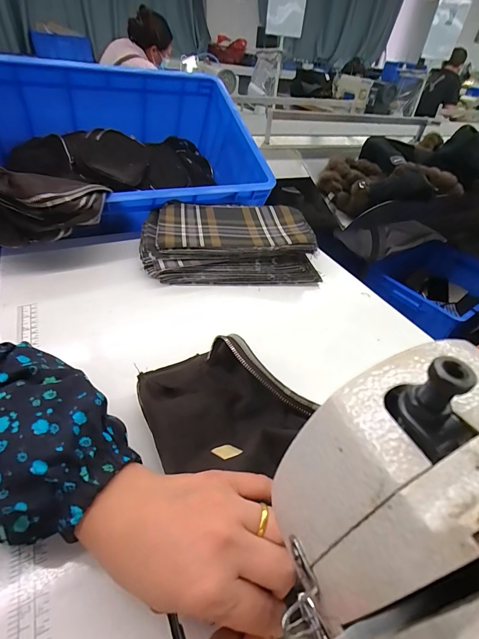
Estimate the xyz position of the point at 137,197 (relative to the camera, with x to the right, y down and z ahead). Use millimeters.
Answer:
(-177, -214, 552)

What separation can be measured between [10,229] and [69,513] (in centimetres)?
40.4

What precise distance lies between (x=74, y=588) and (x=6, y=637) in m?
0.040

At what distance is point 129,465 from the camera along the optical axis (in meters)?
0.229

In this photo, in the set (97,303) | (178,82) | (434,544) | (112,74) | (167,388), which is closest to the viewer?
(434,544)

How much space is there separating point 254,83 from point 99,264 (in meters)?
1.831

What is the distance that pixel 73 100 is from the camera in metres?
0.681

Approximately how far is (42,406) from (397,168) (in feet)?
3.631

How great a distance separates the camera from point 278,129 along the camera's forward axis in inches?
40.93

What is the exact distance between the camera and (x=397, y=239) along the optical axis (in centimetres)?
126.8

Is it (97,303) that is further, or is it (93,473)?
(97,303)

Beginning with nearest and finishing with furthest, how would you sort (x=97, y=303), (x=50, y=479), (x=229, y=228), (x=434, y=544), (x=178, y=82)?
(x=434, y=544) → (x=50, y=479) → (x=97, y=303) → (x=229, y=228) → (x=178, y=82)

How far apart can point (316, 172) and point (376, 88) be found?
5.273ft

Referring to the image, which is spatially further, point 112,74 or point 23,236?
point 112,74

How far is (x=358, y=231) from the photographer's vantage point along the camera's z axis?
1221 millimetres

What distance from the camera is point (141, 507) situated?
202mm

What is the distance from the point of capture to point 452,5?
6.046 ft

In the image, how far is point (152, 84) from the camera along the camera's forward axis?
0.701 m

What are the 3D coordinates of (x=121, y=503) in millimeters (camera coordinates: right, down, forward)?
(-76, 118, 204)

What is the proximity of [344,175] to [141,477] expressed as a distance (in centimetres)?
103.3

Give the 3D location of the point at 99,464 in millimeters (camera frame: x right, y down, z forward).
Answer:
(-96, 100, 217)

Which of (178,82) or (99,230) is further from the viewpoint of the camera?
(178,82)

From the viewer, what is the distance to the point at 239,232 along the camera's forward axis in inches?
21.32
